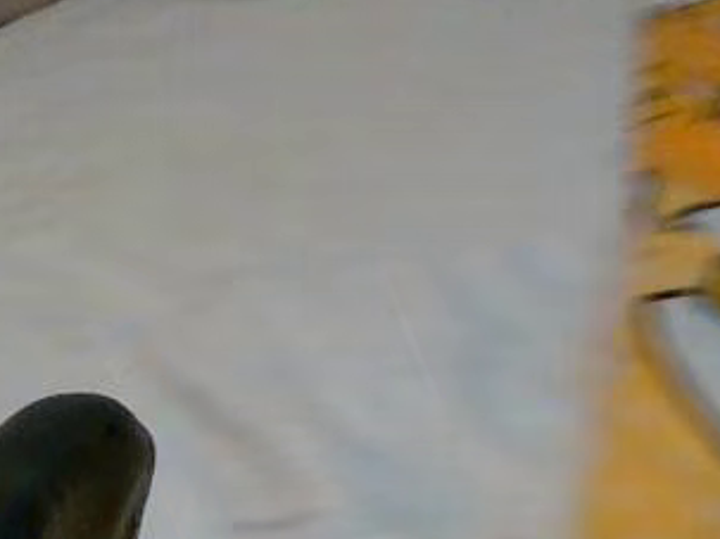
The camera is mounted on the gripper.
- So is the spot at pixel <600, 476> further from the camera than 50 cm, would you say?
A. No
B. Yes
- A
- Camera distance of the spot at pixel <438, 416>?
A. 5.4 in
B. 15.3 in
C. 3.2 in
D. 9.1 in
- B
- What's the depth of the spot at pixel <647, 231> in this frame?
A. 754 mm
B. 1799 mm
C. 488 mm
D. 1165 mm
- C
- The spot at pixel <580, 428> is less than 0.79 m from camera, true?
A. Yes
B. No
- A
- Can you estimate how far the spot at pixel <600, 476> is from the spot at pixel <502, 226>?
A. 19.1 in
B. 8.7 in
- B
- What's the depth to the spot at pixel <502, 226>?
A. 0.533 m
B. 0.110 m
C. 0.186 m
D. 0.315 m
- A
